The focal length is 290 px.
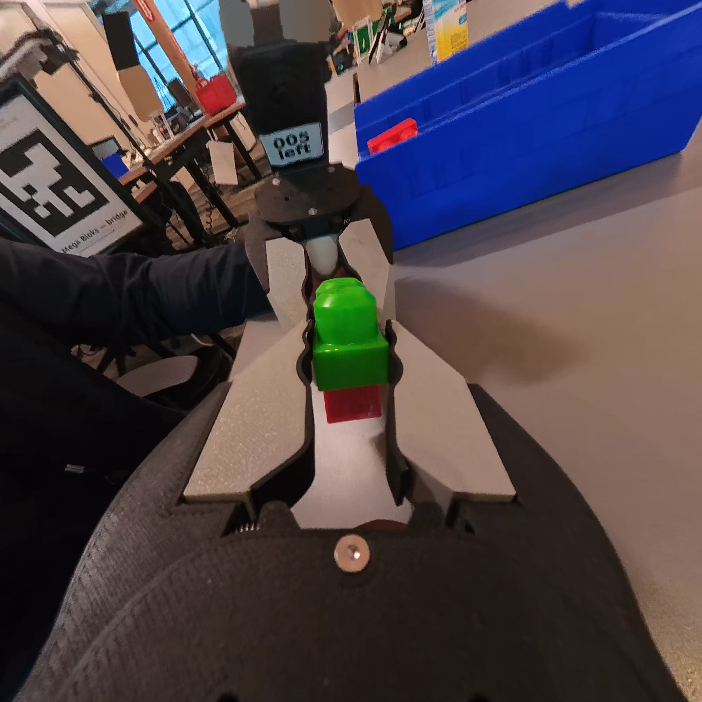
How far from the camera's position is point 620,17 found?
0.291 meters

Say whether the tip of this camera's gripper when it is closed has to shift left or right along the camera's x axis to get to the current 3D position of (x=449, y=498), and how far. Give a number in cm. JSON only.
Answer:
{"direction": "right", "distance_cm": 2.1}

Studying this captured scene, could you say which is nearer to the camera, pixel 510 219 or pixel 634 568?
pixel 634 568

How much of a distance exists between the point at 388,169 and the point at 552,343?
0.637 ft

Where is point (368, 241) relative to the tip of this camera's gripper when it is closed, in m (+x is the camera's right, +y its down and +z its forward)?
(0.012, -0.056, 0.037)

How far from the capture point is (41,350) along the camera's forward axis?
312 mm

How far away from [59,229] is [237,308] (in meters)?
0.645

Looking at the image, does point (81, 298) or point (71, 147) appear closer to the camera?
point (81, 298)

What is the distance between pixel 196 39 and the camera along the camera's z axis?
4284mm

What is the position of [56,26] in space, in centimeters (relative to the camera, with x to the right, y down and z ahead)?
(-337.0, -372.2, 337.5)

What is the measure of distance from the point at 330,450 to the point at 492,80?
47.3 centimetres

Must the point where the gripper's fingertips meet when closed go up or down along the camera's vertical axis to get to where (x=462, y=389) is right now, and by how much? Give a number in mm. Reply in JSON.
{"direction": "down", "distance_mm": 27}

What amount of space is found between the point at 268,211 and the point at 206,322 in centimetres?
23.6

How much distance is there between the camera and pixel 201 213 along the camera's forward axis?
3.611m

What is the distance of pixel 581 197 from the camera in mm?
271

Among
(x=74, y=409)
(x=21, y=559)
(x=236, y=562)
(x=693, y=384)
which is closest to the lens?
(x=236, y=562)

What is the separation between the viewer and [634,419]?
15.5 cm

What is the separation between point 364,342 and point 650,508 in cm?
15.0

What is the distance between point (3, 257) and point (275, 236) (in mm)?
346

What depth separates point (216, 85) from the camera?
3.038 meters

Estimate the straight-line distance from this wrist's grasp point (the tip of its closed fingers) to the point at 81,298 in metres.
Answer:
0.393

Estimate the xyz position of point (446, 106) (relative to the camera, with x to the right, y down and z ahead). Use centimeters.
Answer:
(12.5, -31.8, 38.3)

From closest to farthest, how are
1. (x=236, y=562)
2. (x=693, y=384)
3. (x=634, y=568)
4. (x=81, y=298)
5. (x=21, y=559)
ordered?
(x=236, y=562) < (x=634, y=568) < (x=693, y=384) < (x=21, y=559) < (x=81, y=298)

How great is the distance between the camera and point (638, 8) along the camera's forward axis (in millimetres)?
274

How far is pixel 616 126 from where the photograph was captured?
239 mm

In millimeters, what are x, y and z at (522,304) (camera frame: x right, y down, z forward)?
(131, -35, 225)
